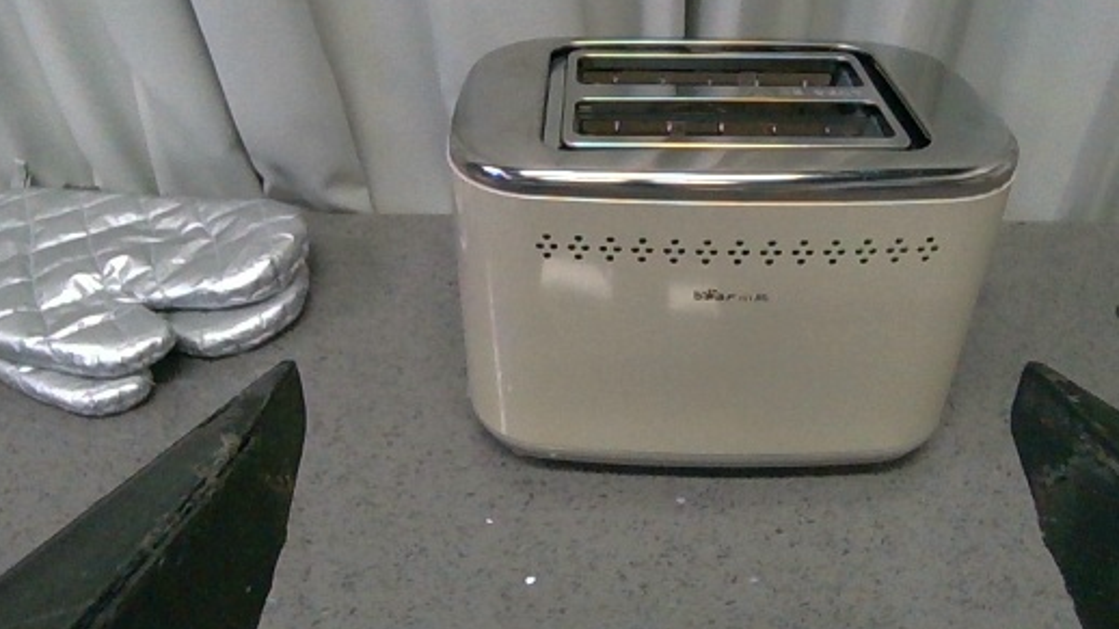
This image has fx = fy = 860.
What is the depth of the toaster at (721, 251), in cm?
37.3
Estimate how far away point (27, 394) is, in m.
0.488
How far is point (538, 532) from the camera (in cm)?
40.7
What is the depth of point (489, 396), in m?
0.421
